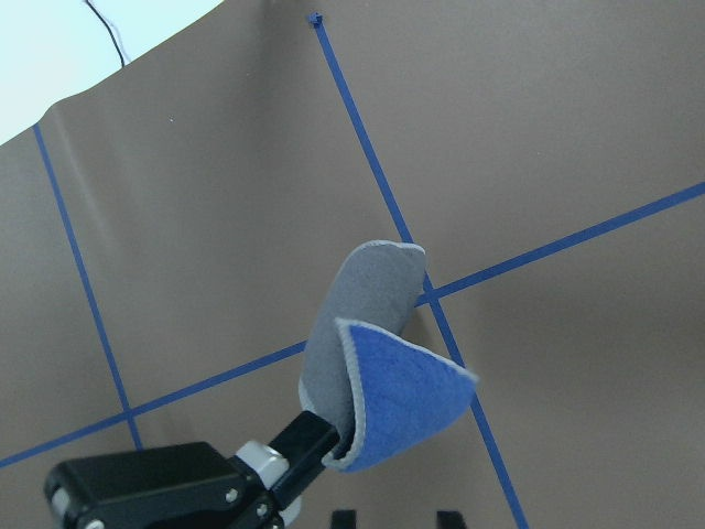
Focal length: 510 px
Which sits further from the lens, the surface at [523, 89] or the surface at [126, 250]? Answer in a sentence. The surface at [126, 250] is more distant.
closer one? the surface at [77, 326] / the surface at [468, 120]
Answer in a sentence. That's the surface at [468, 120].
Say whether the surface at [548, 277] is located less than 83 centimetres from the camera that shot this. Yes.
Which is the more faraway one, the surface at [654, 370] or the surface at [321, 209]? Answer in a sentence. The surface at [321, 209] is deeper.
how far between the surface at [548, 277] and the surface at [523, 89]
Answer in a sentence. I get 18.4 centimetres.
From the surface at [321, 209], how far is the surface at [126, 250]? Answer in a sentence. It's about 26.1 centimetres.
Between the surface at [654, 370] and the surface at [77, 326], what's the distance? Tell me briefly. Around 65.5 centimetres.
